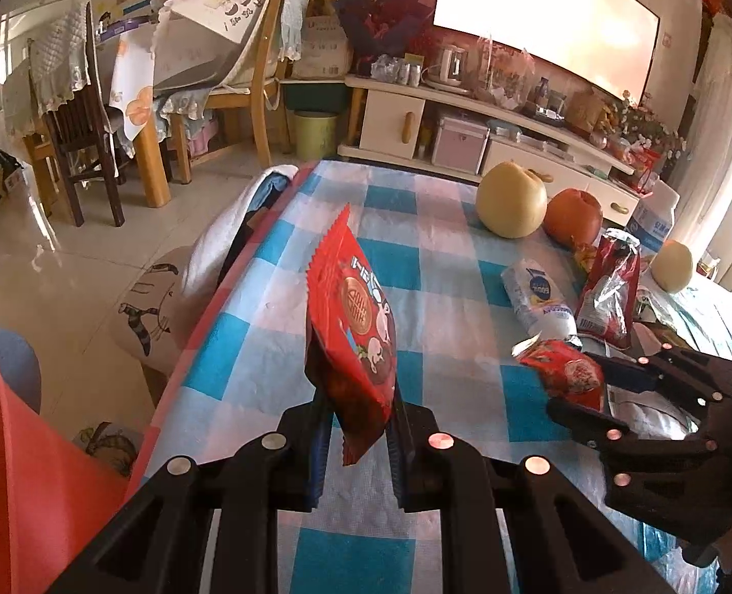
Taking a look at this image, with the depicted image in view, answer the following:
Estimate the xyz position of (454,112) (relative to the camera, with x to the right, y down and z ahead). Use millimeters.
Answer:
(386, -800, 1153)

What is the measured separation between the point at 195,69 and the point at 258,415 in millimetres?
1344

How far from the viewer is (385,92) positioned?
3.574ft

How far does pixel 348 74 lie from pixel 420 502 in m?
1.49

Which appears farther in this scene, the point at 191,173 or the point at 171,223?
the point at 191,173

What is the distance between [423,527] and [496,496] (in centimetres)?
8.6

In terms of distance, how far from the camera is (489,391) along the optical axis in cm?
18.1

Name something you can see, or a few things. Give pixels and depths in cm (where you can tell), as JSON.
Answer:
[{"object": "red-orange bin", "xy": [13, 455]}, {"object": "red snack packet", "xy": [355, 322], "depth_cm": 8.0}, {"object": "checked tabletop", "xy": [427, 241], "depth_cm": 28.4}, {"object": "orange fruit", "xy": [572, 215], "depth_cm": 29.2}]

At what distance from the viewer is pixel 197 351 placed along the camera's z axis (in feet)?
0.55

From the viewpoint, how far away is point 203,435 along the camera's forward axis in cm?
13.7

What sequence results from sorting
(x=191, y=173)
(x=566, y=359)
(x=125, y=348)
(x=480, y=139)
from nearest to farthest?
(x=566, y=359) → (x=125, y=348) → (x=480, y=139) → (x=191, y=173)

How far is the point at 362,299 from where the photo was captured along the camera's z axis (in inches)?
3.43

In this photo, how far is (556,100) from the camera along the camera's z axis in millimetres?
1133

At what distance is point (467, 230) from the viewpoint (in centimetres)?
30.8

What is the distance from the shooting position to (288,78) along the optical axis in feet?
3.77

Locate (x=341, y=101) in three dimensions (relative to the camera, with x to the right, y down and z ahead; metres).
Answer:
(-0.103, -0.866, 1.196)

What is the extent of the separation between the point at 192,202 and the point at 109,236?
0.39 metres

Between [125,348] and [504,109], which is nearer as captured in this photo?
[125,348]
